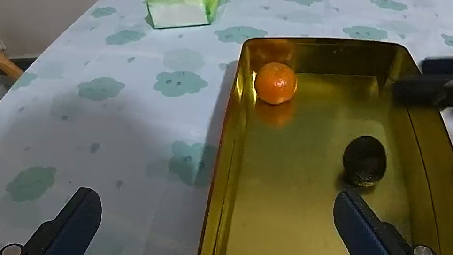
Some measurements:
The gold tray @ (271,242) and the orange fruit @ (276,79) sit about 5.8 inches from each other.
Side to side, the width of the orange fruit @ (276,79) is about 1.6 inches.
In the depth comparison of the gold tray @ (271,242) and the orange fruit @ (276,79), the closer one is the gold tray.
